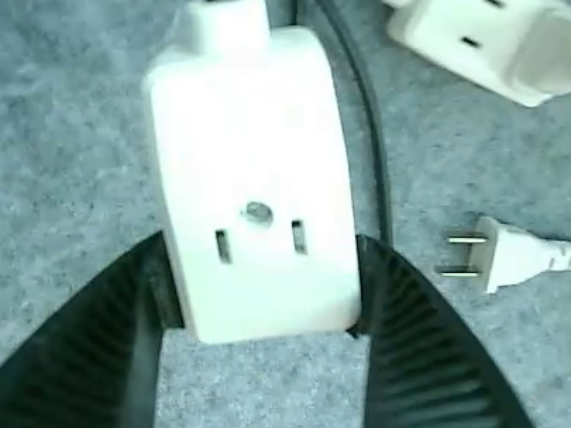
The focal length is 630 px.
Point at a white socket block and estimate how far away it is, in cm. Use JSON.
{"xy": [250, 182], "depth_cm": 10.3}
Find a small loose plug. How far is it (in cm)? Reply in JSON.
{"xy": [508, 254], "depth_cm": 20.9}
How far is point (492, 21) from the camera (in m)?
0.171
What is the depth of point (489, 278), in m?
0.209
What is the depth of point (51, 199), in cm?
19.5
